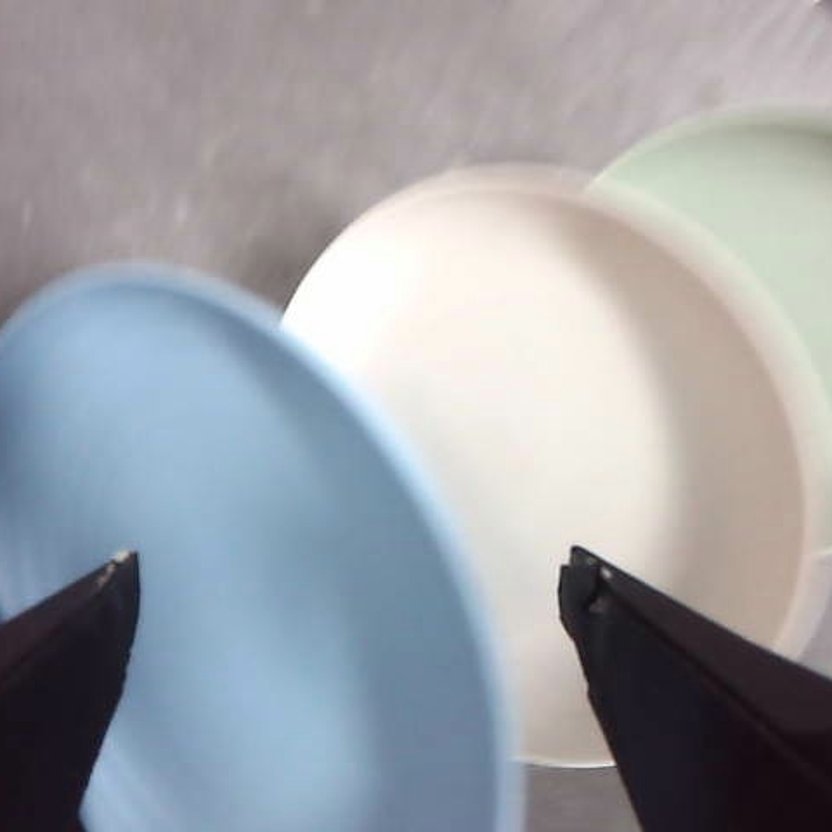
The green plate located at 793,191 lies roughly 323 millimeters from the fingertips.
The blue plate located at 311,692 lies roughly 94 millimeters from the fingertips.
